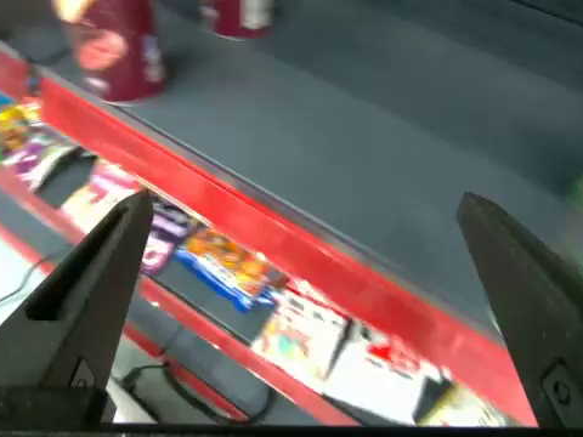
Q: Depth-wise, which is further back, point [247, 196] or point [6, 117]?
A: Point [6, 117].
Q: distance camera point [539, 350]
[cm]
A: 8.9 cm.
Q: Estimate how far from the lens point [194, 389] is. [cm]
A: The camera is 96.4 cm from point [194, 389].
